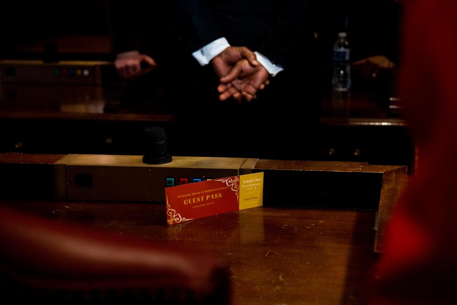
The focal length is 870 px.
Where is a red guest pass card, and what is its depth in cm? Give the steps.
Position in the image: (213, 197)
Edges: (167, 207), (262, 187)
Size in pixels = √((262 − 167)² + (207 − 187)²) = 97 px
Actual size ≈ 18.3 cm
Depth = focal length × actual size ÷ size in pixels = 870 × 18.3 ÷ 97 = 164.1 cm
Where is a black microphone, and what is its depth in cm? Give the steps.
Position in the image: (156, 146)
Edges: (154, 126), (157, 163)
Size in pixels = √((157 − 154)² + (163 − 126)²) = 37 px
Actual size ≈ 7.3 cm
Depth = focal length × actual size ÷ size in pixels = 870 × 7.3 ÷ 37 = 171.6 cm
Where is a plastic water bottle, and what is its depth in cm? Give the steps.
Position in the image: (341, 64)
Edges: (341, 32), (341, 91)
Size in pixels = 91 − 32 = 59 px
Actual size ≈ 19.9 cm
Depth = focal length × actual size ÷ size in pixels = 870 × 19.9 ÷ 59 = 293.4 cm
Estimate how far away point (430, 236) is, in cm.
117.6
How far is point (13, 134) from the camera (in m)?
2.634
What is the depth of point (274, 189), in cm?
168.4
